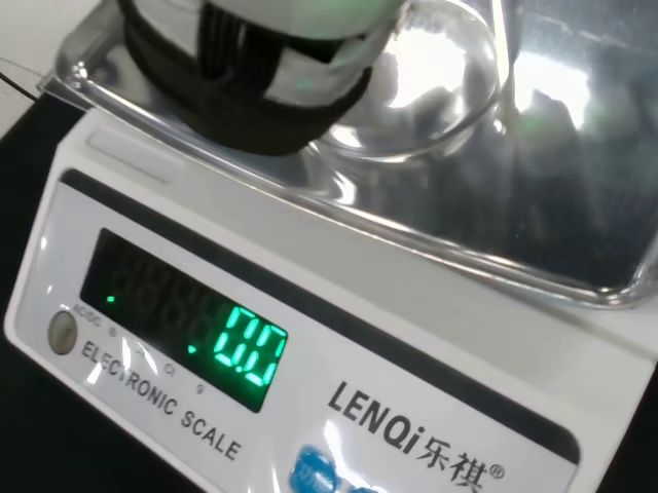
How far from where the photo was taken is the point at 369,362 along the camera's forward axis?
162mm

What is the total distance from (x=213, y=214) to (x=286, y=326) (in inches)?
1.58

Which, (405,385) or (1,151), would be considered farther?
(1,151)

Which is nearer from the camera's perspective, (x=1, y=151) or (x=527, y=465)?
(x=527, y=465)

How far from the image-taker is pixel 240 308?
7.06 inches

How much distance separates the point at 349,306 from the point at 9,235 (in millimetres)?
167

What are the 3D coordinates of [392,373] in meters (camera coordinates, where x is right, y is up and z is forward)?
(0.015, -0.032, 0.159)

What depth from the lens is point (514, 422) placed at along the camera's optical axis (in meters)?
0.15

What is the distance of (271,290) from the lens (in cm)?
17.3

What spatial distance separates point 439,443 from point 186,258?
3.48 inches

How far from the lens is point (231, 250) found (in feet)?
0.59

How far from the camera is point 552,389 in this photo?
0.475ft

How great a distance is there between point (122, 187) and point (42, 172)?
0.10 m

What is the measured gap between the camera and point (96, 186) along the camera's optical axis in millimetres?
200

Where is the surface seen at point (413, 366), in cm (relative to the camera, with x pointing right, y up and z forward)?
(2.0, -3.0, 15.6)

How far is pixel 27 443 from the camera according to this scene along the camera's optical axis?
0.695 ft

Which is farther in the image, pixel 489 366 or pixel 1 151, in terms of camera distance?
pixel 1 151

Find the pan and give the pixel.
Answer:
[577,194]
